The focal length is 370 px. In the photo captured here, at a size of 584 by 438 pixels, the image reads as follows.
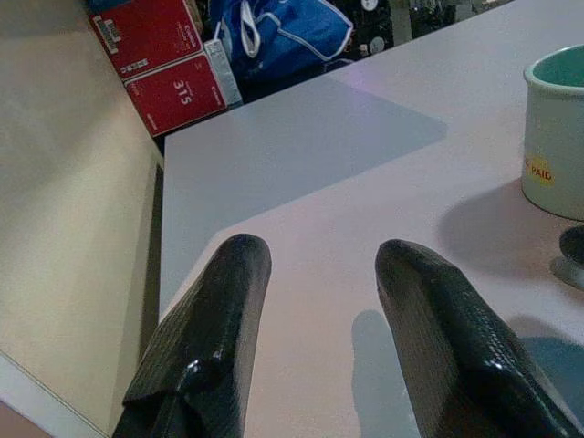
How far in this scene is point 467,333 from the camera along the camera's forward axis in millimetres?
62

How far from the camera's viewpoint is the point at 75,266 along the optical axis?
258mm

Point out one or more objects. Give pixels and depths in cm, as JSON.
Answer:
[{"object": "blue bag", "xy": [282, 36], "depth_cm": 73.4}]

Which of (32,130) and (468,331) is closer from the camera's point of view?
(468,331)

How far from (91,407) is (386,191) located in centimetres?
25.2

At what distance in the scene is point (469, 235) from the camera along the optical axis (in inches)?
9.42

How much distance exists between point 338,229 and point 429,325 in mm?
217

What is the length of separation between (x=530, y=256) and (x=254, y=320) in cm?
19.4

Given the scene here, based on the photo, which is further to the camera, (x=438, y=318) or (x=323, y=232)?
(x=323, y=232)

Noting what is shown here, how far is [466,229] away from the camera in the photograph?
0.245 meters

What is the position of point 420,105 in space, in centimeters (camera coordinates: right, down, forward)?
(14.5, -13.1, 42.9)

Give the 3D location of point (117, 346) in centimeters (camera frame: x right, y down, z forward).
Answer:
(-12.8, 9.2, 26.6)

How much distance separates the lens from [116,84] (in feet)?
1.981

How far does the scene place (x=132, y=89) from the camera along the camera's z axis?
2.138 ft

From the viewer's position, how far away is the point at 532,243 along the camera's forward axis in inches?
8.59

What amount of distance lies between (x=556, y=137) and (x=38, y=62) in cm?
42.0

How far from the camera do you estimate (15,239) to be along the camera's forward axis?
0.211 m

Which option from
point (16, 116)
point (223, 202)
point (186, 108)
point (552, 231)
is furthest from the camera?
point (186, 108)
